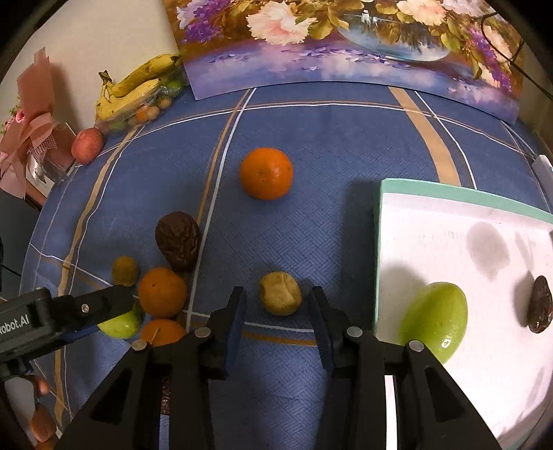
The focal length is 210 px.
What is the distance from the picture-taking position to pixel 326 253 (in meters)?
0.134

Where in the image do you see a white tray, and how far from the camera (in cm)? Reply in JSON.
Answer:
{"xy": [449, 235], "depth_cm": 11.7}

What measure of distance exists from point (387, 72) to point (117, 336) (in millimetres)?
411

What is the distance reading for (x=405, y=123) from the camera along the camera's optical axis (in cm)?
16.7

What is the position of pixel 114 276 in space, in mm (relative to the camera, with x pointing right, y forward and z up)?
(-134, 138, -33)

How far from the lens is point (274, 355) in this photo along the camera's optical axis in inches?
4.49

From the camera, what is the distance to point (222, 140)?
198 mm

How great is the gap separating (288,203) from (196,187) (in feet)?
0.287

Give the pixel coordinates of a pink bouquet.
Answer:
(28,138)

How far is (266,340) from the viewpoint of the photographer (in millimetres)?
119

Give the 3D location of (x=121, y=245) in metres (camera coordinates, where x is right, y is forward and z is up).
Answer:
(-0.155, 0.172, -0.009)

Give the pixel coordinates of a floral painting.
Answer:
(346, 42)

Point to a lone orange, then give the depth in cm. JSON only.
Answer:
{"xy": [266, 173], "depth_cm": 13.7}

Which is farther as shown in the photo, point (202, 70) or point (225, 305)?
point (202, 70)

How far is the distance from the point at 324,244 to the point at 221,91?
0.277 meters

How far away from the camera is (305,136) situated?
0.586 ft

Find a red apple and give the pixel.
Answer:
[87,144]

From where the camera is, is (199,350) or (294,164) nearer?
(199,350)

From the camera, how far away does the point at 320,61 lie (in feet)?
0.669

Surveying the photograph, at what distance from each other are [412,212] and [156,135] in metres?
0.319

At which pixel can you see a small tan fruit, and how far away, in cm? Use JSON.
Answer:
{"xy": [280, 293], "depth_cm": 11.0}

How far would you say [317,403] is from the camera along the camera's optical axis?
0.096 meters

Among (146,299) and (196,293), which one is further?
(196,293)
